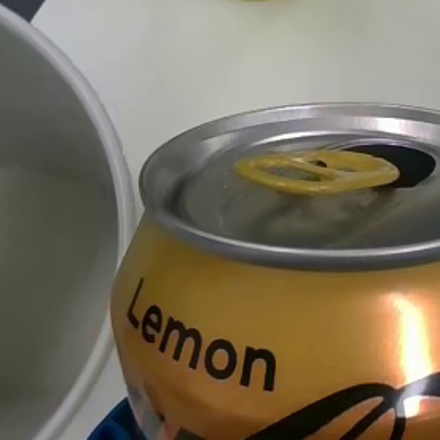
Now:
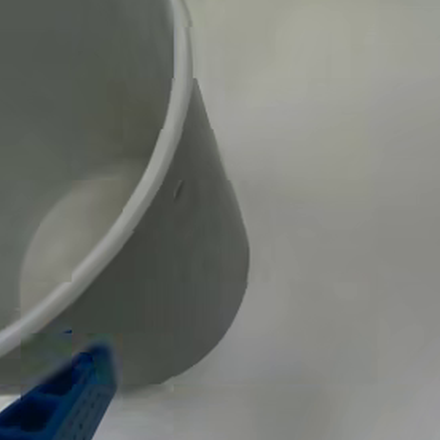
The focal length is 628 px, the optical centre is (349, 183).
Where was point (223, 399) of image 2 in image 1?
[81, 433]
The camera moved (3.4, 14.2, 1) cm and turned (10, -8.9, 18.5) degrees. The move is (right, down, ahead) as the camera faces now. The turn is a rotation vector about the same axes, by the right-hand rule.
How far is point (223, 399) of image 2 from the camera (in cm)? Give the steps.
In image 1: (81, 433)
Lens distortion: small
Corrected for the turn = (81, 433) rotated by (-10, 8.9, -18.5) degrees = (282, 618)
Shift in y = 618 − 399 = 219 px
Pixels from centre = 618 − 183 = 435 px
Depth = (focal length × move down − pixels from centre × move ahead) ÷ shift = (628 × 14.2 − 435 × 1) ÷ 219 = (8917.6 − 435) ÷ 219 = 8482.6 ÷ 219 = 38.7 cm
